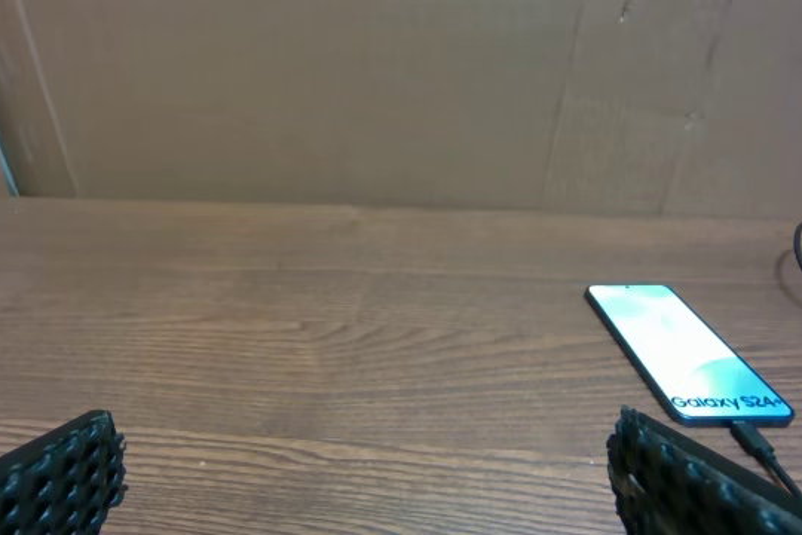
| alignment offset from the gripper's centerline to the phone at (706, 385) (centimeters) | 24.1 to the right, then 14.3 down |
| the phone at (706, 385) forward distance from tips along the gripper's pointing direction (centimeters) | 18.8 |
